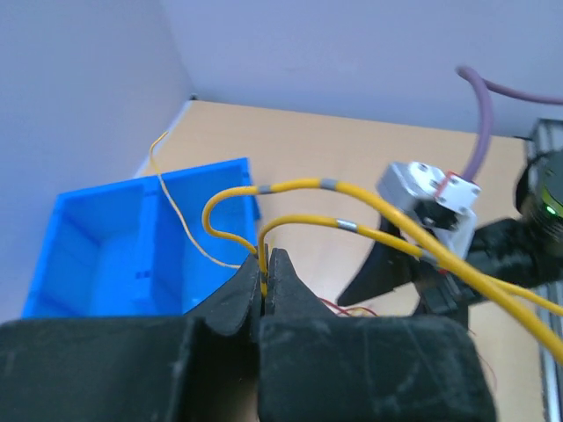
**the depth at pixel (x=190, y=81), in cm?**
78.8 centimetres.

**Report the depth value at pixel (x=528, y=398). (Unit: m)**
0.407 metres.

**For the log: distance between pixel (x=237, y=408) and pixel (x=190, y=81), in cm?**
82.7 centimetres.

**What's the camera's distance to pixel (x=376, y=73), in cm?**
63.7 centimetres.

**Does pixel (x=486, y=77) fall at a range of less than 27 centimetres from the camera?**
No.

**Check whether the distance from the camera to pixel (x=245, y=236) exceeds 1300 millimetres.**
No.

